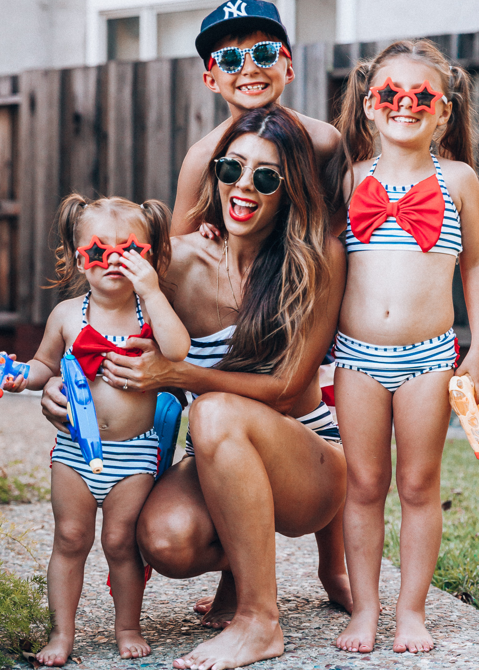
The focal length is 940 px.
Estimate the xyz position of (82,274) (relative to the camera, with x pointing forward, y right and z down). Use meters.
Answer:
(2.55, -0.42, -0.16)

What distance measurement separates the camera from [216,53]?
299 cm

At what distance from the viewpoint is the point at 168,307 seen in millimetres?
2351

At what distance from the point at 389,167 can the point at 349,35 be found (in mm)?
5809

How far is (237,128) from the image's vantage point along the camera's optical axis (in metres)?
2.57

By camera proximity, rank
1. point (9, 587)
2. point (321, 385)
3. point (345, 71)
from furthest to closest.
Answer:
point (345, 71) > point (321, 385) > point (9, 587)

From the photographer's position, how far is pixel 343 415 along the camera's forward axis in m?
2.59

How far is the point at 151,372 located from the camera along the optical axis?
7.85 feet

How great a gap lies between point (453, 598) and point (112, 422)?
4.15ft

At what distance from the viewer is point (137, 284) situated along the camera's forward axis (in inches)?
90.9

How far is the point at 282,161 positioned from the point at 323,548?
3.80 ft

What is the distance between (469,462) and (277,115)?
118 inches

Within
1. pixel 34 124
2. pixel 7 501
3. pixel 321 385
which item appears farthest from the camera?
pixel 34 124

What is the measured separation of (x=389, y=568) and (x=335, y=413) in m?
0.79

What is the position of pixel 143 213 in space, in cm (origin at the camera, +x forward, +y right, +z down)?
(246, -25, -32)

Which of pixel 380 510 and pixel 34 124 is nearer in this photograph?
pixel 380 510

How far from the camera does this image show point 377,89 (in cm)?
261

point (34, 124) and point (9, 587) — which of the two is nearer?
point (9, 587)

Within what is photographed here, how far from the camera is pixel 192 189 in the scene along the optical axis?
2.97 metres

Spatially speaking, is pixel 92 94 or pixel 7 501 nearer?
pixel 7 501

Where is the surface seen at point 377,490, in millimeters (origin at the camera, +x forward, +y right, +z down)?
(2559, 371, 415)

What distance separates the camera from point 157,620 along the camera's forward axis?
109 inches

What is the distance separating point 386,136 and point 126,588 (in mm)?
1391
